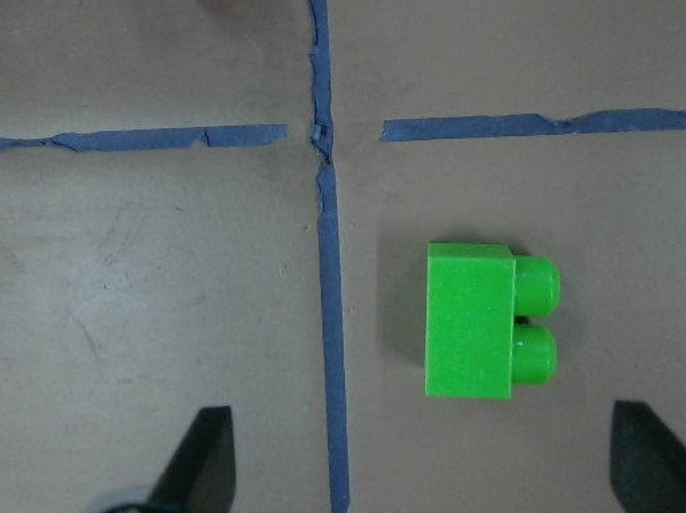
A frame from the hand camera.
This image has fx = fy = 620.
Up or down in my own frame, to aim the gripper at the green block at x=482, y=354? down
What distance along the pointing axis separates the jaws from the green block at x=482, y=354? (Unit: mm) 105 mm
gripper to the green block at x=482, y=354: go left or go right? right
